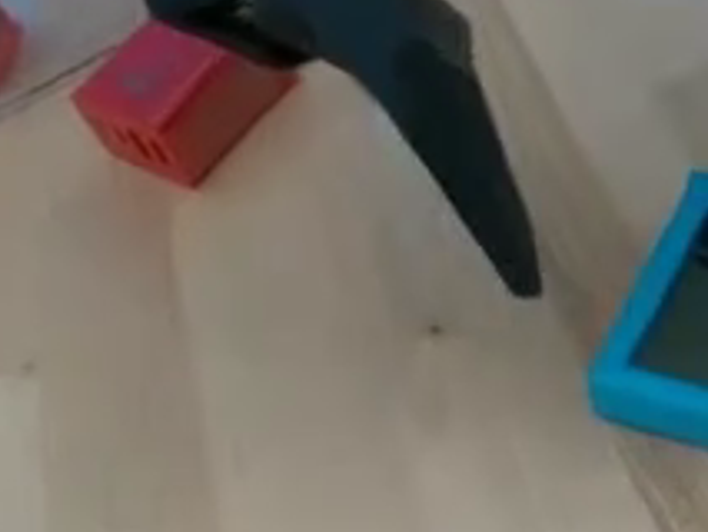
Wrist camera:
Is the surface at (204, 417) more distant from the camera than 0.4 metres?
nope
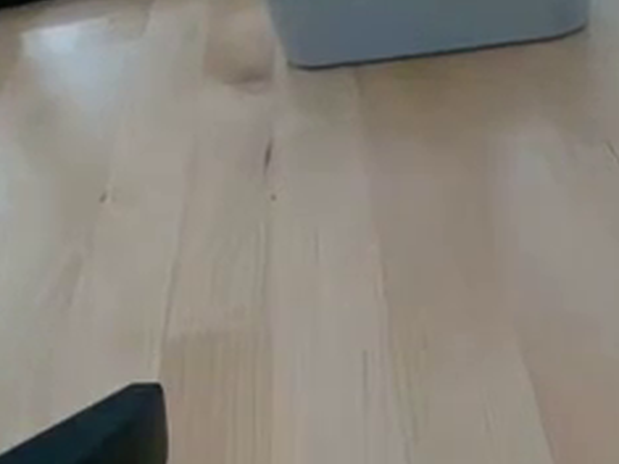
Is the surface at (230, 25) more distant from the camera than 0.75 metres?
nope
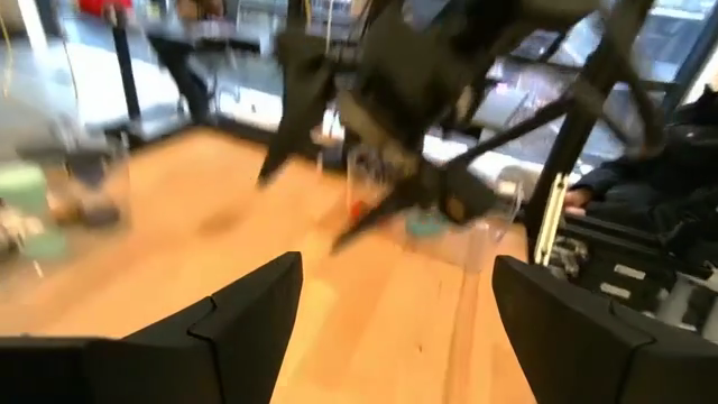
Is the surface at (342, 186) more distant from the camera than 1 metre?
nope
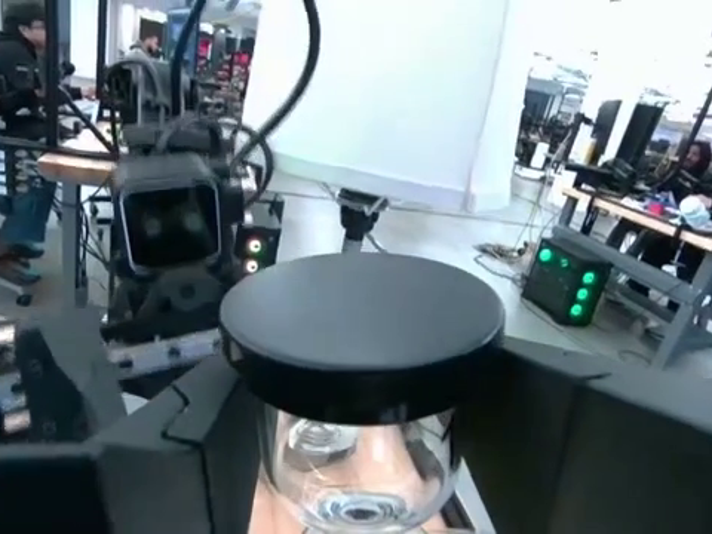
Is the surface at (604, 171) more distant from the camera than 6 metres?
nope
